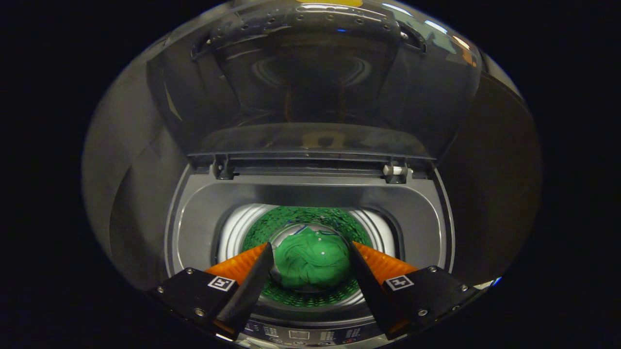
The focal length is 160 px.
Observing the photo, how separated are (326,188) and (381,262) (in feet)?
0.38

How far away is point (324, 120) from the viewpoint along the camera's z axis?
0.15m

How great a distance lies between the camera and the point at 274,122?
150mm

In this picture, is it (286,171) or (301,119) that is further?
(286,171)

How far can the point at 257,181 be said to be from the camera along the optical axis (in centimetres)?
18.6

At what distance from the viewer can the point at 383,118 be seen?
5.42 inches

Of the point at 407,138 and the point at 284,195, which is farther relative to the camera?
the point at 284,195

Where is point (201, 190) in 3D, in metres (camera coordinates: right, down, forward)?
(-0.147, 0.014, 0.169)

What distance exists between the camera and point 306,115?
0.14 metres

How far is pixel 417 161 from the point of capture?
0.18 m

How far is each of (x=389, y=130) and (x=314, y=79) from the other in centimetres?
9.8

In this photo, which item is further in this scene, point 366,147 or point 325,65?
point 366,147

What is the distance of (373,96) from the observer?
4.67 inches

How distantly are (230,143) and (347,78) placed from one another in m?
0.15

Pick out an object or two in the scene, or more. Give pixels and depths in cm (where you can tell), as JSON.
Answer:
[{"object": "soft green clothes", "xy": [310, 260]}, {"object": "raised lid", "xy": [310, 87], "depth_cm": 11.5}]

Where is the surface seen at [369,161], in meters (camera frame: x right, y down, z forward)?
(0.070, -0.028, 0.188)

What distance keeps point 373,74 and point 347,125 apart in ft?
0.22

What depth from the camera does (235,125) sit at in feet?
0.49
